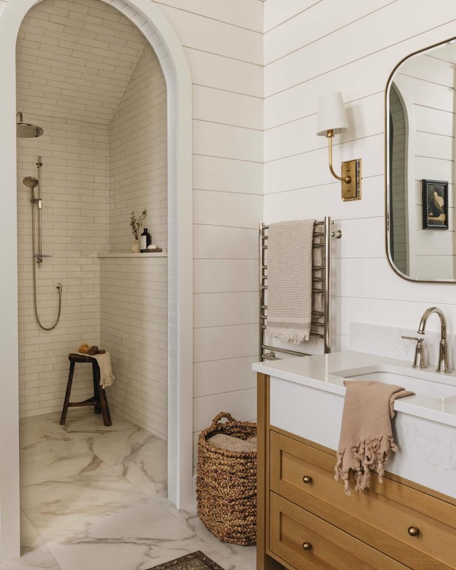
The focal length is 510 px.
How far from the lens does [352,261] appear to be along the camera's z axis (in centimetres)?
228

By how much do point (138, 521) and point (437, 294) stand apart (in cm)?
167

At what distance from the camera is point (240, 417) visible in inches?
108

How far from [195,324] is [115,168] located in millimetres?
2066

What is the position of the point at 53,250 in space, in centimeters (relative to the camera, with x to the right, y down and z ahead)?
(-136, -27, 400)

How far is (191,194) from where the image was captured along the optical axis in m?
2.52

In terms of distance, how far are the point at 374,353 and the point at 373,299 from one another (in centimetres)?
23

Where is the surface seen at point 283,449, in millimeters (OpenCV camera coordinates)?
(201, 601, 1865)

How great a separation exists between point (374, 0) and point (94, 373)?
9.64 feet

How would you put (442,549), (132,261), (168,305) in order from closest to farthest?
(442,549) → (168,305) → (132,261)

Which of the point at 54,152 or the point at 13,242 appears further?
the point at 54,152

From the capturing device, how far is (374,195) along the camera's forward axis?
2.16 metres

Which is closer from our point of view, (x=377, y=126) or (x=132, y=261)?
(x=377, y=126)

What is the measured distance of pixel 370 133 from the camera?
7.13 feet

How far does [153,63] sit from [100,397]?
92.7 inches

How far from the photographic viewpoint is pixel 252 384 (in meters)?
2.78

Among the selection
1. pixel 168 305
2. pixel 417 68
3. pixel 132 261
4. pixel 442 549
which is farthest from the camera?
pixel 132 261

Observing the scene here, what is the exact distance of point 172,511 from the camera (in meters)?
2.48

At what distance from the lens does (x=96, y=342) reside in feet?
13.6

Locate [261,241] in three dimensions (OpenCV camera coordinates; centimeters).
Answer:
(18, -23, 269)

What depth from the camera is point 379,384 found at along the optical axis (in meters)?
1.52

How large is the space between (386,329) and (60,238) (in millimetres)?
2815

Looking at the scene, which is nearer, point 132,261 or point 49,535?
point 49,535
